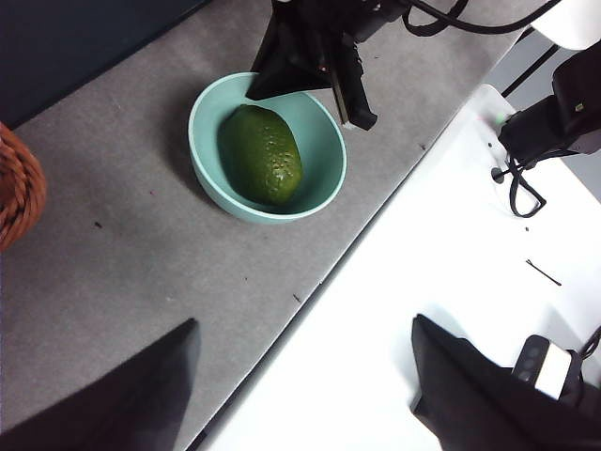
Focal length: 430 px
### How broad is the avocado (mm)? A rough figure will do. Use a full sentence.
From the image, the width of the avocado is estimated at 63 mm.

